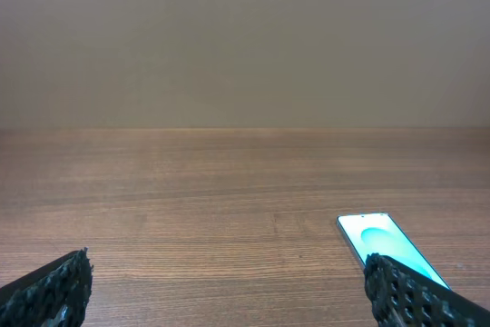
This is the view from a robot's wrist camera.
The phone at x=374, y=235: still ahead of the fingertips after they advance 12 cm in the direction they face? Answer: Yes.
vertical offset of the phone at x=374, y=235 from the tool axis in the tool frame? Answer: 15.4 cm down.
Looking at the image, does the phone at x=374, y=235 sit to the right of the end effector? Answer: Yes.
